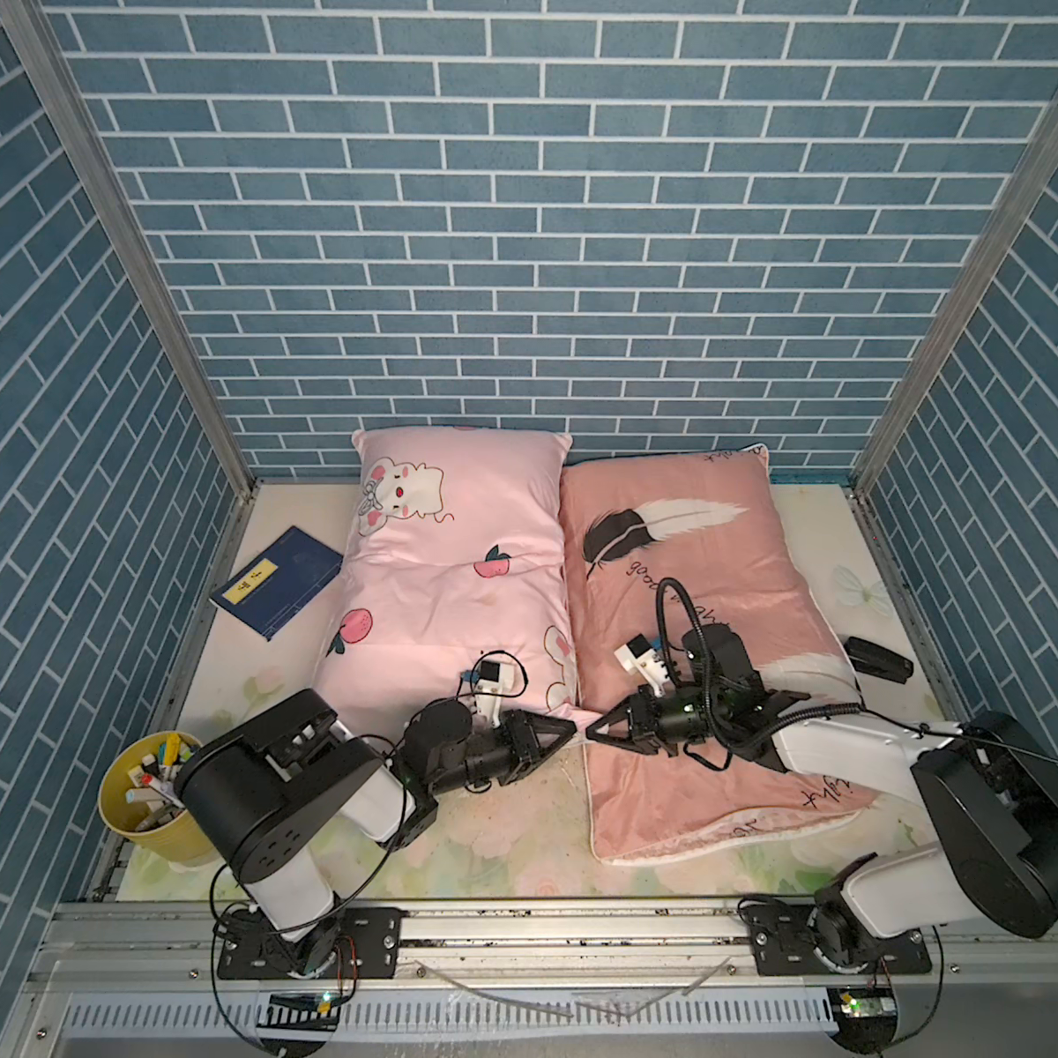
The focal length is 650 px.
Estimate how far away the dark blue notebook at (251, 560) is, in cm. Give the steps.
Actual size ≈ 17.5 cm
Edges: (210, 596), (292, 525)
Size in the image = √((292 - 210)² + (596 - 525)²) = 108 px
Depth = focal length · actual size / size in the image = 650 · 17.5 / 108 = 105.3 cm
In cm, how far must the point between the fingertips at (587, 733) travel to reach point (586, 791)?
9.1
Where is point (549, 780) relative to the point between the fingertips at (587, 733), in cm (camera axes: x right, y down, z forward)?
-4.7, 7.9, 5.1
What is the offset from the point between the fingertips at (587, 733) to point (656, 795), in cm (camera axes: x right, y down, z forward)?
9.1, 8.6, 1.7
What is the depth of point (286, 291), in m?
0.97
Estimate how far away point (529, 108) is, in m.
0.79
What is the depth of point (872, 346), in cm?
105.2
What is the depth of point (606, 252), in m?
0.93
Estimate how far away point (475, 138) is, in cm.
81.6
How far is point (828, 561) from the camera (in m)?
1.12
